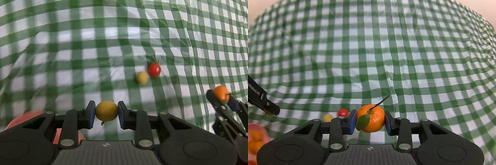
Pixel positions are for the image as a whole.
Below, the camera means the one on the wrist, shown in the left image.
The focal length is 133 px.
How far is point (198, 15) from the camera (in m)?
0.345
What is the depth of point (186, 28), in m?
0.343
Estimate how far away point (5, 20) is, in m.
0.267
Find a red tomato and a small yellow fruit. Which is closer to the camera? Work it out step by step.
Red tomato: at (154, 69), depth ≈ 29.9 cm
Small yellow fruit: at (106, 110), depth ≈ 12.3 cm
Compare the depths: 12.3 < 29.9
Answer: small yellow fruit
